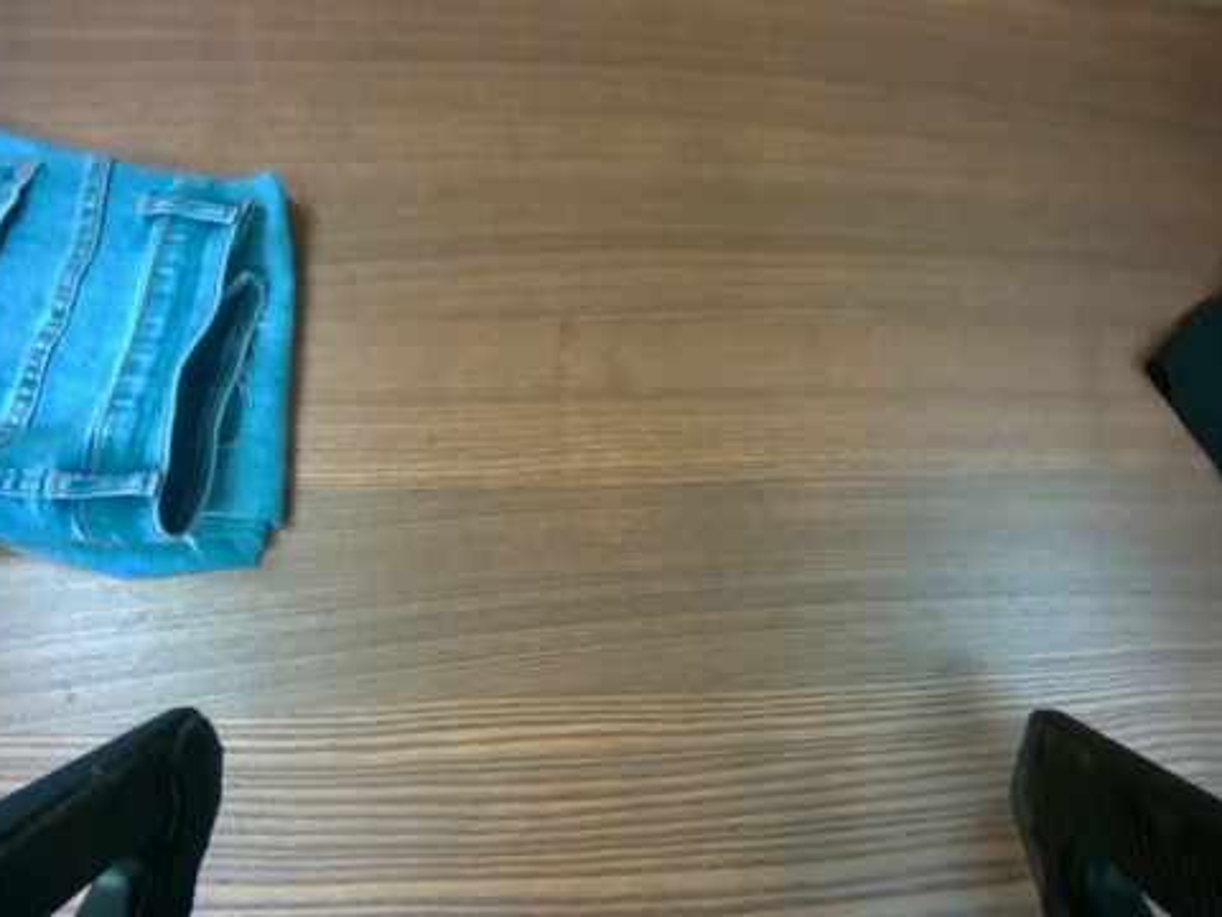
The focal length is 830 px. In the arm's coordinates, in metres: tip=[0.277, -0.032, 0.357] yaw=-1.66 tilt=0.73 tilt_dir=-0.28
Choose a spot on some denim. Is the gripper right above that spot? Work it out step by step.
Denim: at (52, 284)
Where the gripper would land: (504, 690)
Error right in the image ≈ -0.237 m
Error up in the image ≈ 0.194 m
Image right, in the arm's axes = (cos(yaw), sin(yaw)) = (cos(-1.66), sin(-1.66)) = (-0.089, -0.996)
Image up, in the arm's axes = (-sin(yaw), cos(yaw)) = (0.996, -0.089)
Move = error right × image right + error up × image up = -0.237 × (-0.089, -0.996) + 0.194 × (0.996, -0.089) = (0.214, 0.219) m
Target = tip + move = (0.277, -0.032) + (0.214, 0.219) = (0.491, 0.187) m
Length of the move = √(0.214² + 0.219²) = 0.306 m
Lined up (within 0.02 m)? 0.306 ≥ 0.02, so no
